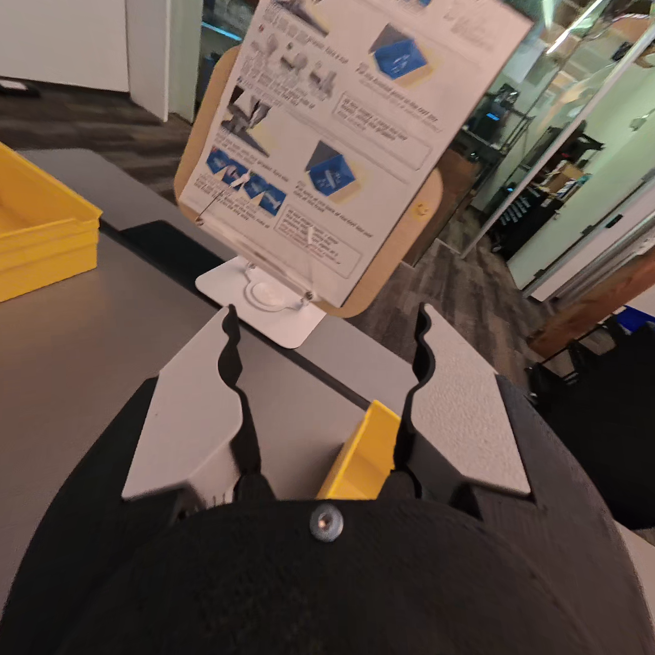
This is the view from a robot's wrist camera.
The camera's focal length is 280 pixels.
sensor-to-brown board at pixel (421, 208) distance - 35.6 centimetres
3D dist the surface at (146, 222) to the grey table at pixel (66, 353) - 32.6 centimetres
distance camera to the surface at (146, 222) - 56.7 centimetres
